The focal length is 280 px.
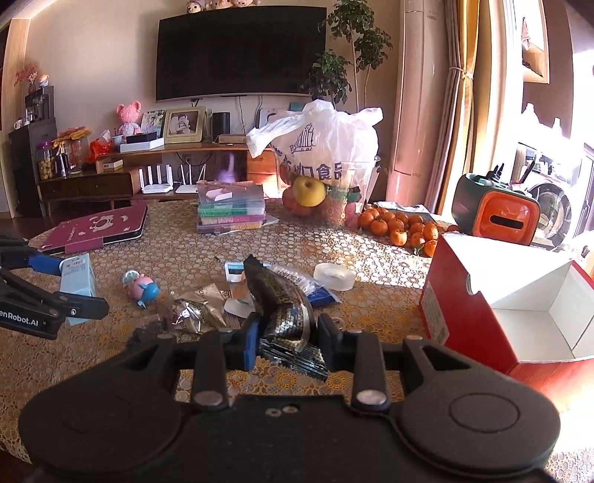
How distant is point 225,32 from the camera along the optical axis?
53.84 inches

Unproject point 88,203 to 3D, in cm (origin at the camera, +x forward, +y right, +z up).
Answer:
(181.0, -168.4, 41.7)

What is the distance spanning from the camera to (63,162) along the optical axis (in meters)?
1.620

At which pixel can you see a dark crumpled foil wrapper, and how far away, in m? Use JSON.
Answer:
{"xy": [282, 308], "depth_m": 0.134}

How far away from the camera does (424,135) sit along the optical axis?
1352mm

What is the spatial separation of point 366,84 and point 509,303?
1.607 m

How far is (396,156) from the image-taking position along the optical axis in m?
1.544

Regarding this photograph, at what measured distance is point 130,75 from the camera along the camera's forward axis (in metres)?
1.533

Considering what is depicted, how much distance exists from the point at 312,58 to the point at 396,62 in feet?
1.771

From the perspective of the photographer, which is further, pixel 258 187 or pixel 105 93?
pixel 105 93

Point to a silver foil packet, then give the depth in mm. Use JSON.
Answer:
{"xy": [193, 312], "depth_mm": 280}

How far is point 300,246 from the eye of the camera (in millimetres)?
481

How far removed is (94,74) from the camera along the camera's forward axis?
4.849 feet

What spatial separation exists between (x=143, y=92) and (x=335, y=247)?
2.043m

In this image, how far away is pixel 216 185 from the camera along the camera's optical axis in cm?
57.5

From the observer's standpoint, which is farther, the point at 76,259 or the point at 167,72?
the point at 167,72

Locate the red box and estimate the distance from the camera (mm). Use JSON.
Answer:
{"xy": [483, 297], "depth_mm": 190}

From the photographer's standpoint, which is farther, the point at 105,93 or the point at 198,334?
the point at 105,93

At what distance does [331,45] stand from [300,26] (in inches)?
9.66

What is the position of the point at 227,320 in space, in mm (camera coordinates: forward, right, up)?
(295, -71, -74)
